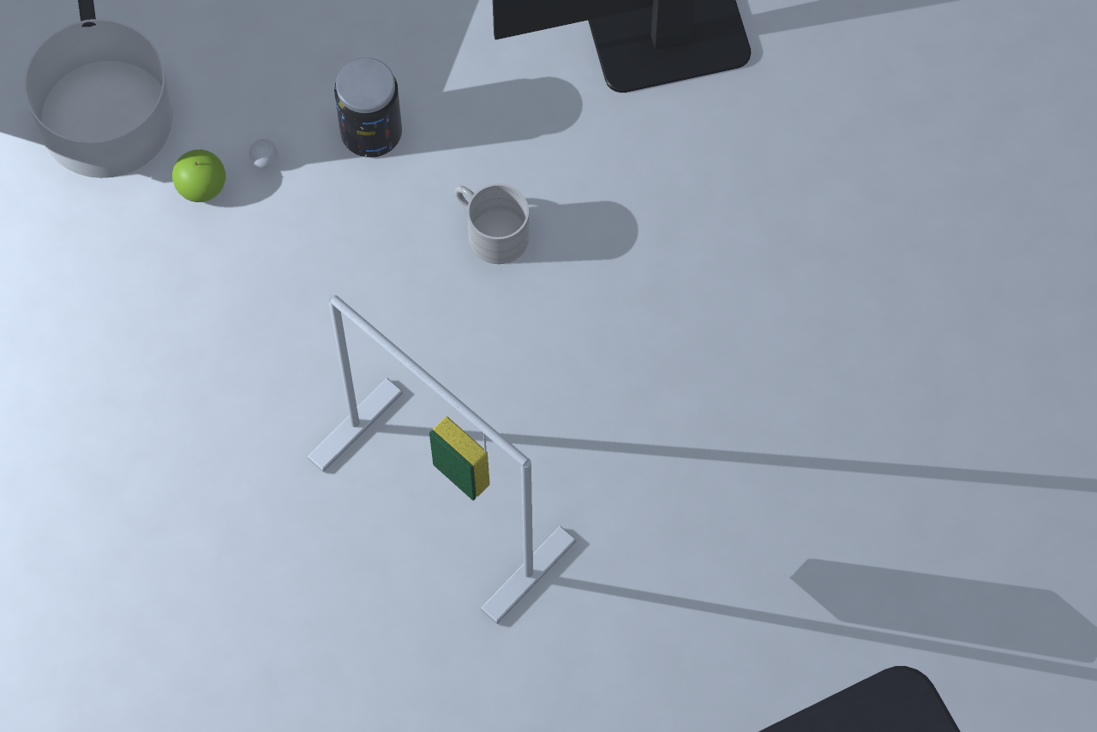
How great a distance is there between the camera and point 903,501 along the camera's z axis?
386.1 centimetres

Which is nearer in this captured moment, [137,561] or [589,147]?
[137,561]

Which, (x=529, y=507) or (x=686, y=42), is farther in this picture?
(x=686, y=42)

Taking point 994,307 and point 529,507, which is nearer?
point 529,507

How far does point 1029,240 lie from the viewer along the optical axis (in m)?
4.016

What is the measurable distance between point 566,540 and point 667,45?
78.2cm

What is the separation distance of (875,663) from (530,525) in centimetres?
52.3

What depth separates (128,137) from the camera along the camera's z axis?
156.12 inches

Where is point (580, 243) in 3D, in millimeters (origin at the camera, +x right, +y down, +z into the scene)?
(46, -174, 4014)

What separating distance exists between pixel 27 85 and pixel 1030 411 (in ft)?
4.884

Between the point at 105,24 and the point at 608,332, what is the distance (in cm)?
84.8

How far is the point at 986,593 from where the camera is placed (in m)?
3.809

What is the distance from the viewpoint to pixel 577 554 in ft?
12.571

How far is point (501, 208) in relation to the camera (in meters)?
4.026

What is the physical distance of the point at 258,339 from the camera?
3.957 metres

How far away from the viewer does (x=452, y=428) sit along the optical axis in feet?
11.590

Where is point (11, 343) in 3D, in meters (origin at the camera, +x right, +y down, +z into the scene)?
(-0.756, -0.032, 3.955)

